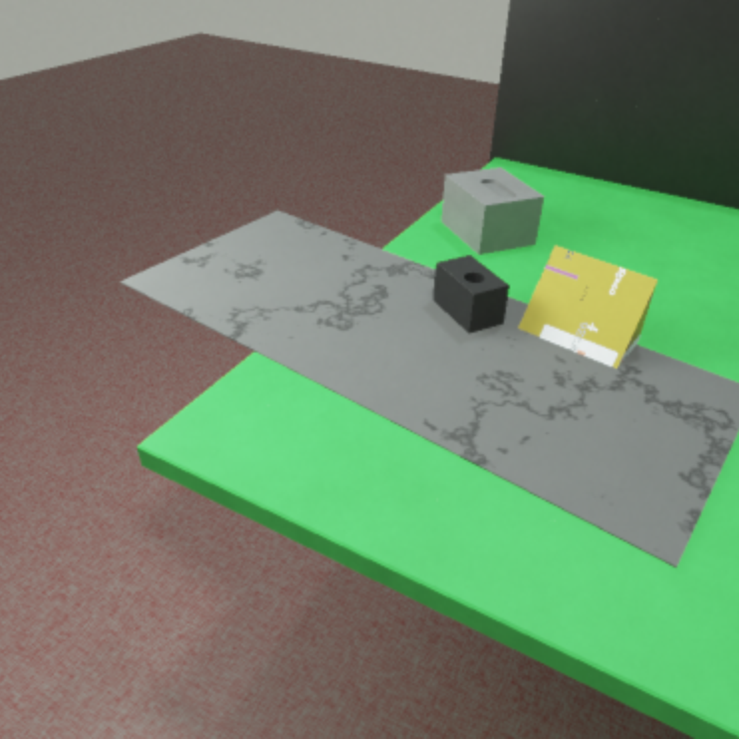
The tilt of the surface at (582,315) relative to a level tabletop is 52 degrees.
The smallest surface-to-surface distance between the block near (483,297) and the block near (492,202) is 10.8cm.
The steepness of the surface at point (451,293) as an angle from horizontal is 90 degrees.
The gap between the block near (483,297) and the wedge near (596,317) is 1.8cm.
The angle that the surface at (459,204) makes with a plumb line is 0 degrees.
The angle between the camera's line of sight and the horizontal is 37 degrees.
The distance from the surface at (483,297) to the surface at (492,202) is 20.9cm.
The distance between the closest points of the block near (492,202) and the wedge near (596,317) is 14.8cm.
